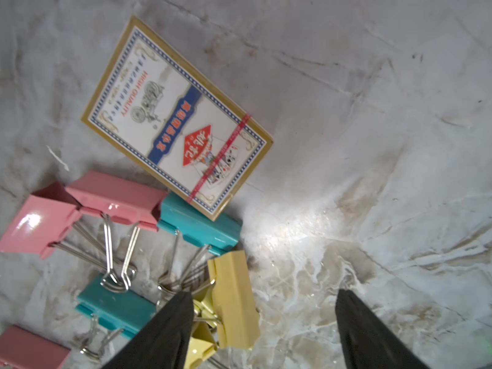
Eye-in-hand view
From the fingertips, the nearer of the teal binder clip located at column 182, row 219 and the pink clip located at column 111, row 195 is the teal binder clip.
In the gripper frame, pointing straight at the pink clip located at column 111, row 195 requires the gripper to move up.
